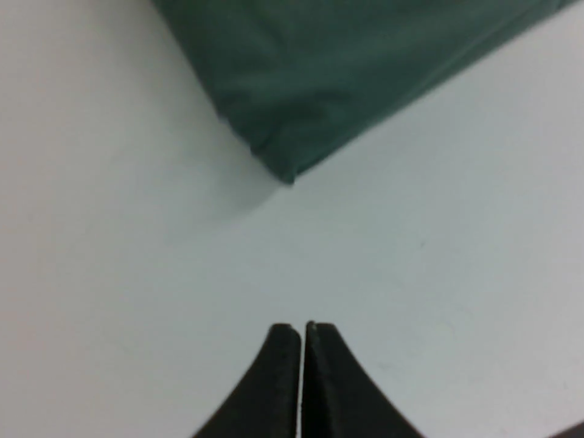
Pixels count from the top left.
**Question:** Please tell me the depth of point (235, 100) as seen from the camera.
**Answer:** 310 mm

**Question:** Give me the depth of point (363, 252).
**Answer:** 354 mm

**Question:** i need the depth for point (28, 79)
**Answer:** 355 mm

